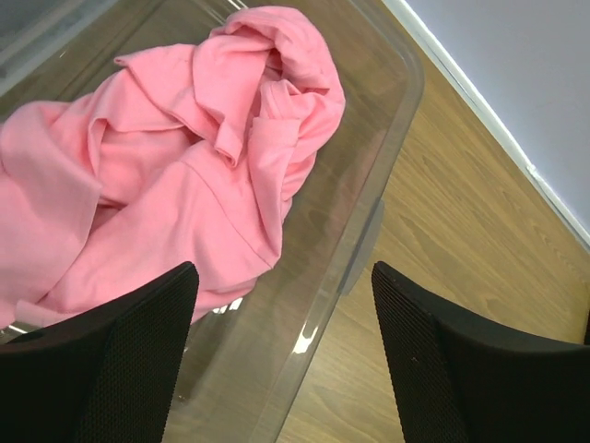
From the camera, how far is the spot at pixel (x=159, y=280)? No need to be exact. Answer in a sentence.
The spot at pixel (x=159, y=280) lies at roughly 12 centimetres from the camera.
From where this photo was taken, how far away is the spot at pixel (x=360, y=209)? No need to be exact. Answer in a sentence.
The depth at the spot at pixel (x=360, y=209) is 30 centimetres.
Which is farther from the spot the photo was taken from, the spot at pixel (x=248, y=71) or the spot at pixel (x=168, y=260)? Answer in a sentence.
Between the spot at pixel (x=168, y=260) and the spot at pixel (x=248, y=71), the one that lies farther from the camera is the spot at pixel (x=248, y=71).
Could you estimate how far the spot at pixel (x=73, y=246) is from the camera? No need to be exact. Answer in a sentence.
The photo places the spot at pixel (x=73, y=246) at a depth of 23 centimetres.
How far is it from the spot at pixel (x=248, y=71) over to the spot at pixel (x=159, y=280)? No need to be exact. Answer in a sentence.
The Euclidean distance from the spot at pixel (x=248, y=71) to the spot at pixel (x=159, y=280) measures 27 centimetres.
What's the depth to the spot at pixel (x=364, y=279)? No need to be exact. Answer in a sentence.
Relative to the camera, the spot at pixel (x=364, y=279) sits at a depth of 40 centimetres.
